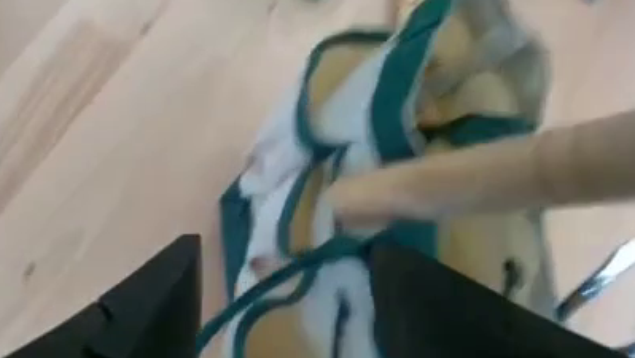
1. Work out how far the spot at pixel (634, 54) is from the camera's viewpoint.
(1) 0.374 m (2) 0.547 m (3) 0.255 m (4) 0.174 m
(1) 0.374 m
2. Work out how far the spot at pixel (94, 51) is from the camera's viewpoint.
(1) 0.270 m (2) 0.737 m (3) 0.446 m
(1) 0.270 m
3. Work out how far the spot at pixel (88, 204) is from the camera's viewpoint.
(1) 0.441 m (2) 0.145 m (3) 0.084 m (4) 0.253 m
(4) 0.253 m
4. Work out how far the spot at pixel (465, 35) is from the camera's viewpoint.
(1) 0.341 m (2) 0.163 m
(2) 0.163 m
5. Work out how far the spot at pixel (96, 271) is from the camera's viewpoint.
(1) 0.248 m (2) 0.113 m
(1) 0.248 m
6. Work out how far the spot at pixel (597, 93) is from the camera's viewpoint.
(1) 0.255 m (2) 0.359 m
(2) 0.359 m
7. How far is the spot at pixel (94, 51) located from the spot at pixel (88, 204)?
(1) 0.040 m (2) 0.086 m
(2) 0.086 m
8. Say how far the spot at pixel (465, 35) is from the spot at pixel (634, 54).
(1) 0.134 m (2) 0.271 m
(2) 0.271 m
